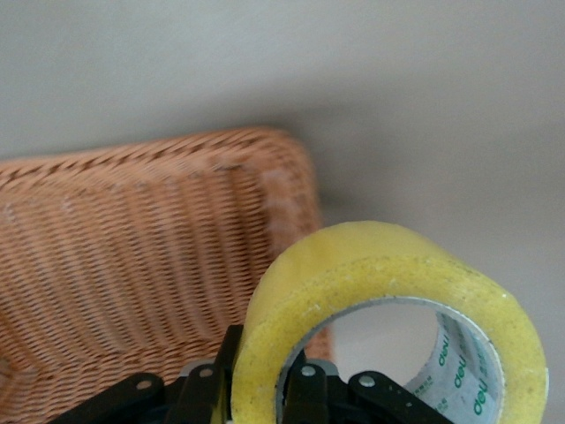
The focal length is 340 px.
est. distance the tape at 371,265 to the surface at 536,218 ... 0.311 m.
range the surface at 85,102 to the basket at 132,256 ... 0.130 m.
the tape at 371,265 camera depth ... 0.109 m.
measured depth of the surface at 292,125 ... 0.273 m.
distance from the surface at 99,142 to the surface at 376,158 ... 0.224 m.
sensor-to-basket at 132,256 distance ... 0.301 m.
distance from the surface at 208,395 to the surface at 324,220 ... 0.222 m.
depth at the surface at 536,218 ... 0.331 m.
